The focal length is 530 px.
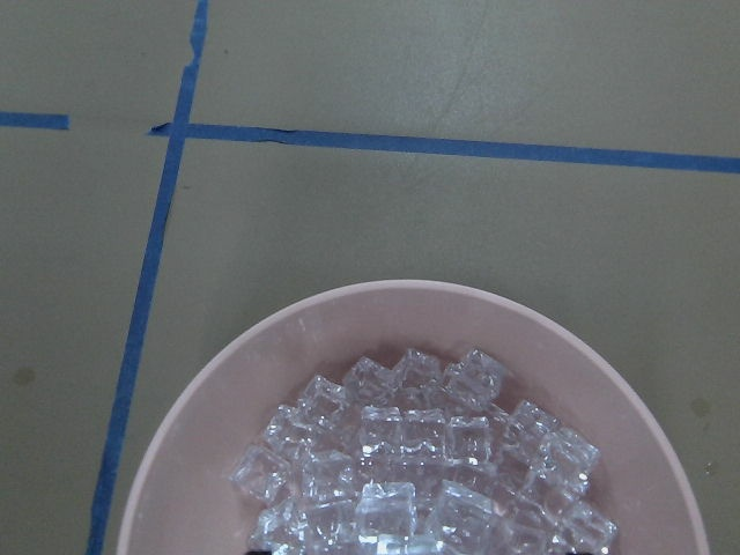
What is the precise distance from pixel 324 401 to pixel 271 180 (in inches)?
5.54

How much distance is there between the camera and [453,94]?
0.333 meters

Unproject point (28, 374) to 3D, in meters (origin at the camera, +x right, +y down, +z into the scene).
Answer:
(-0.194, 0.056, 0.301)

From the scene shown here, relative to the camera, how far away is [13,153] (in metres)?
0.335

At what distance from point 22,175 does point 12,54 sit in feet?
0.294

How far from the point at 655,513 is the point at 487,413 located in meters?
0.078

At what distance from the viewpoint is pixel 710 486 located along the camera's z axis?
0.274 metres

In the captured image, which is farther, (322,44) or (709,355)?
(322,44)

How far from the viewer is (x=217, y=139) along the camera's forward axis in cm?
33.2

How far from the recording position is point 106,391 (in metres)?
0.297

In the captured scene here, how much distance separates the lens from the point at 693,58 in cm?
33.4

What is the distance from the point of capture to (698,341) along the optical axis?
293mm

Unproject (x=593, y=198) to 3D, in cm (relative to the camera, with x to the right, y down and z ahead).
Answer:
(13.1, -4.6, 31.4)

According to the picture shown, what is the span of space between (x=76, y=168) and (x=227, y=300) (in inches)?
5.13

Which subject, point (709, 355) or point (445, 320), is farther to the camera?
point (709, 355)

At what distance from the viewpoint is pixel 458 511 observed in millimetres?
234

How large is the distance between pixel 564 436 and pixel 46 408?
0.272 m

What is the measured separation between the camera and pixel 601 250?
307mm

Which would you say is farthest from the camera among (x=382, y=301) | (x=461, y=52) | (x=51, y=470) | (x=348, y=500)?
(x=461, y=52)

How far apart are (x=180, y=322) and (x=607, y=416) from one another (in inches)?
8.85

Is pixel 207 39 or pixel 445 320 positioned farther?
pixel 207 39

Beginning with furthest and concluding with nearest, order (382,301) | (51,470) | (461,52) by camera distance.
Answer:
(461,52) → (51,470) → (382,301)

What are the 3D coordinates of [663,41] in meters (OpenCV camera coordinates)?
(0.185, -0.149, 0.338)
